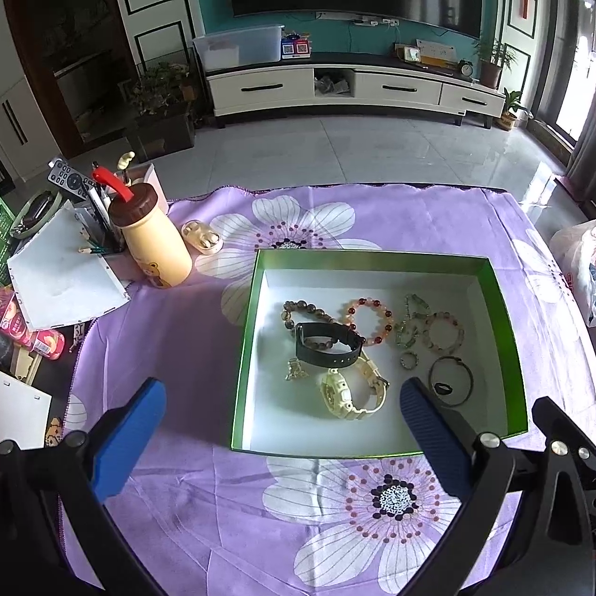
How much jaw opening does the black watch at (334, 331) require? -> 2.7 in.
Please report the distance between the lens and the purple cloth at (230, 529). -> 8.6 in.
